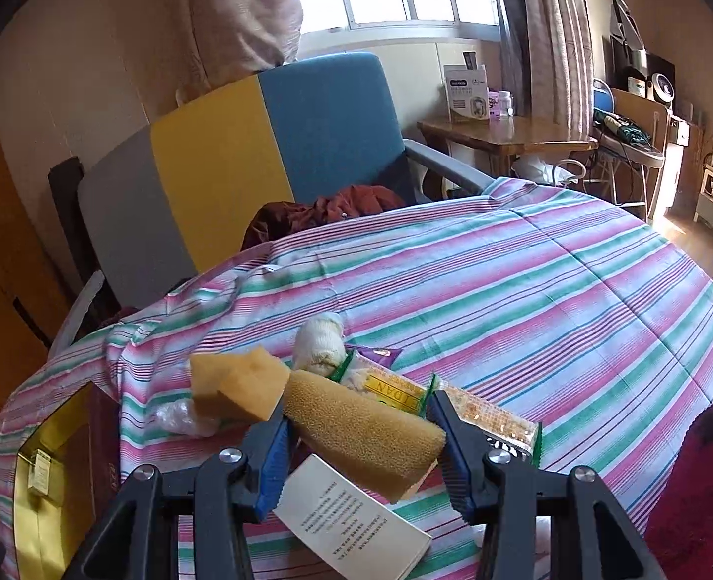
Give the depth of the white box at pixel (350, 529) relative to the camera. [centimeters] Use a full sentence.
Answer:
The white box at pixel (350, 529) sits 13.6 cm from the camera.
Find the distance between the side table and the camera. [centimeters] Use a full sentence.
Answer:
The image puts the side table at a depth of 83.4 cm.
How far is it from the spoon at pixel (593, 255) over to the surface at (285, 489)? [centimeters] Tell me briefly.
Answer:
I can't tell, because I don't see any spoon.
how far away is the surface at (159, 251) from the camera in this shot
[centimeters] Use a full sentence.
Answer:
In camera coordinates, the surface at (159, 251) has a depth of 85.3 cm.
Where in the image can you see a dark red cloth?
Answer:
(331, 206)
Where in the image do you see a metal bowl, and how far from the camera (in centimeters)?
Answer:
I can't tell, because I don't see any metal bowl.
Need depth of the surface at (553, 171) from the camera. [centimeters] Use a full sentence.
Answer:
In this image, the depth of the surface at (553, 171) is roughly 77.9 cm.
